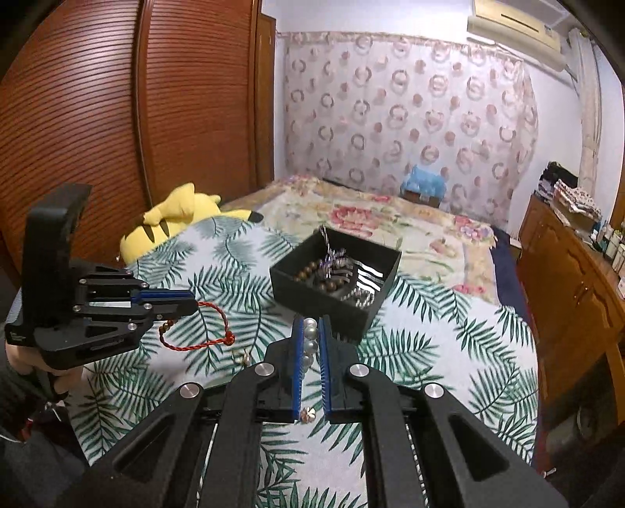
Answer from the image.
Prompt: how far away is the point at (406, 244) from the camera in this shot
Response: approximately 98.2 centimeters

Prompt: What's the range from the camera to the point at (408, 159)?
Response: approximately 177.3 centimeters

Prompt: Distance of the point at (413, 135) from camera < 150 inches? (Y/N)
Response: Y

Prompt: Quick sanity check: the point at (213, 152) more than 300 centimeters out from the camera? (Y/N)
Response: N

